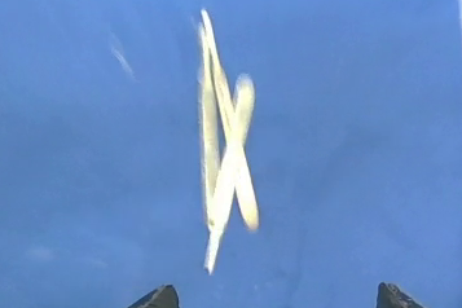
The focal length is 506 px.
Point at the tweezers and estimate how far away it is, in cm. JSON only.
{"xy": [223, 157], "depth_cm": 34.8}
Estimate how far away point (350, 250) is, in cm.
40.6
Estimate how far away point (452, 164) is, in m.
0.448
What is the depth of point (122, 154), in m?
0.317
